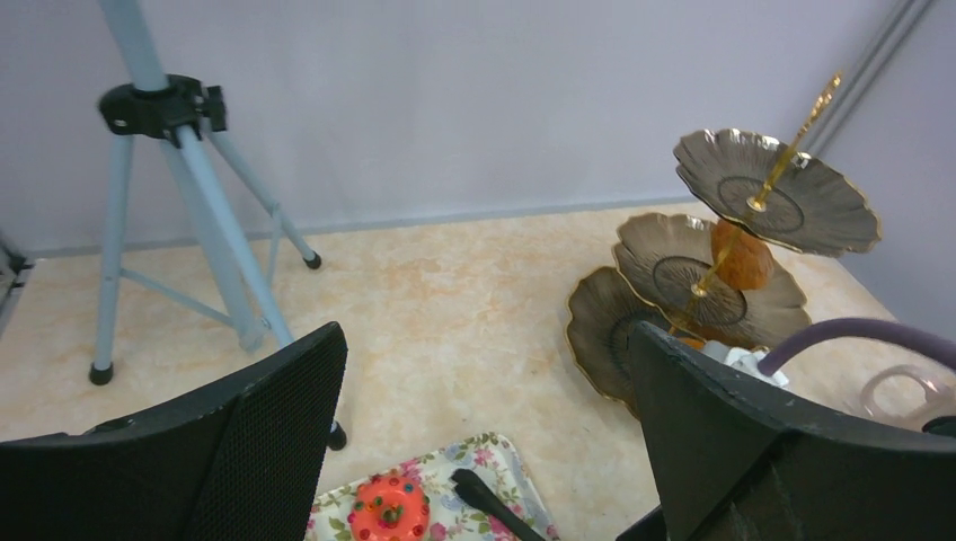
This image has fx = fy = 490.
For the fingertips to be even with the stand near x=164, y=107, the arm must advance 189 mm.
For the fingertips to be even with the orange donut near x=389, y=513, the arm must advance 26 mm.
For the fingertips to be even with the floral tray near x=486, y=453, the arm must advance 91 mm.
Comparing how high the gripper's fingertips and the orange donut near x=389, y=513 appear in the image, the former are higher.
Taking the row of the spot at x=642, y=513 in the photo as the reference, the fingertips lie above it.
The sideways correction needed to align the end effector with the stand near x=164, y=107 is 200 mm left.
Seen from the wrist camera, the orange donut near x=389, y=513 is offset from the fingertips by 81 mm left.
